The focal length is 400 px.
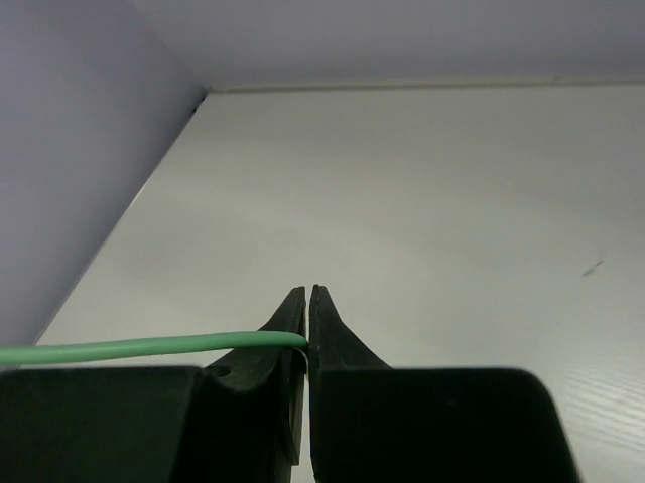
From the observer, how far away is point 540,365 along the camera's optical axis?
27.6cm

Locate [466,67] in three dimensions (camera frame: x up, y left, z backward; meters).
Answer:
(0.190, -0.152, -0.425)

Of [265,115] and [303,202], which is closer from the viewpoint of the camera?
[303,202]

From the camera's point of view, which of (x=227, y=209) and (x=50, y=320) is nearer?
(x=227, y=209)

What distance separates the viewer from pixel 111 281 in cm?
58.3

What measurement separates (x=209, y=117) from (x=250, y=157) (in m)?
0.18

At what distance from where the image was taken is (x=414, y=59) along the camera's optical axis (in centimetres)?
44.9

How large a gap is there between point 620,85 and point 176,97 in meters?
0.69

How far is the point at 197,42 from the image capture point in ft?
2.01

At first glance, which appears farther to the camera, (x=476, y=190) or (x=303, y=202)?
(x=303, y=202)

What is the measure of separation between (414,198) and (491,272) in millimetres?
111

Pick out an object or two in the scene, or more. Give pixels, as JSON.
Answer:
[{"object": "cord", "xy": [151, 348]}]

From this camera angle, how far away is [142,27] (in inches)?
26.73

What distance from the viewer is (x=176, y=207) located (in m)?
0.60

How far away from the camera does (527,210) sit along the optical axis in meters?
0.34

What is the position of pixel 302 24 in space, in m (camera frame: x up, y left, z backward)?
(0.266, 0.026, -0.479)

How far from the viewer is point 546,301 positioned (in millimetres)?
295

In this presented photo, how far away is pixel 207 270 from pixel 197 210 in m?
0.11
